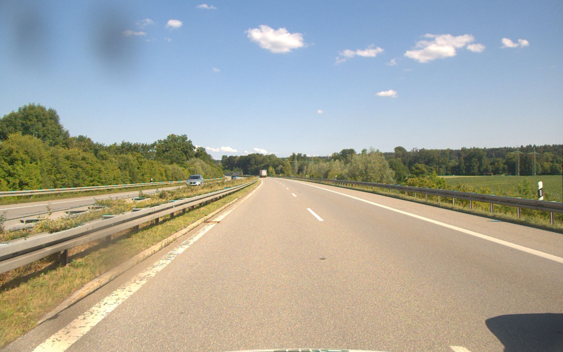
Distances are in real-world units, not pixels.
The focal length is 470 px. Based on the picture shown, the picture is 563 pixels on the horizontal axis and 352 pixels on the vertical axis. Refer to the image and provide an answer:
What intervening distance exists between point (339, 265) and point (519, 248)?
457 cm

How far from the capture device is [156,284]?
265 inches

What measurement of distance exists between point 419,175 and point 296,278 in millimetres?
34365

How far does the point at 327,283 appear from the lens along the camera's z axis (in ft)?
22.2

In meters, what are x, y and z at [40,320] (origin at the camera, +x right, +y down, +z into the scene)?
(-2.59, 1.48, 4.99)

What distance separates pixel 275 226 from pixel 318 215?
4.10 m

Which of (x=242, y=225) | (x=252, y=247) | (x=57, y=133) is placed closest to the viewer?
(x=252, y=247)

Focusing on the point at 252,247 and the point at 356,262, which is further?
the point at 252,247

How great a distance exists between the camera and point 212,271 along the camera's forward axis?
765 cm

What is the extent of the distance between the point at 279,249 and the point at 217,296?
12.8 feet

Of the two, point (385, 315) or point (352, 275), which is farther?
point (352, 275)

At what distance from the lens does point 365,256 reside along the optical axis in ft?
29.8

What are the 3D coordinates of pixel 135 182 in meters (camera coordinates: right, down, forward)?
(-19.82, 1.13, 62.47)

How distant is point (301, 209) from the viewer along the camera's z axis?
21.0 m

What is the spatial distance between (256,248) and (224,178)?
1212 inches

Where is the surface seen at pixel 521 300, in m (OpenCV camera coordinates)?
(2.92, 1.50, 5.87)

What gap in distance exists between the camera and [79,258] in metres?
8.13

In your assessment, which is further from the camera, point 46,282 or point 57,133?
point 57,133

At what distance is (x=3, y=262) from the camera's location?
17.1ft

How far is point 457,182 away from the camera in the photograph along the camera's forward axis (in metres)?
32.2

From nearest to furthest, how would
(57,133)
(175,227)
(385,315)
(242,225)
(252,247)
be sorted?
(385,315)
(252,247)
(175,227)
(242,225)
(57,133)

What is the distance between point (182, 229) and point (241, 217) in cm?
467

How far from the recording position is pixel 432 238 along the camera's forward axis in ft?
38.1
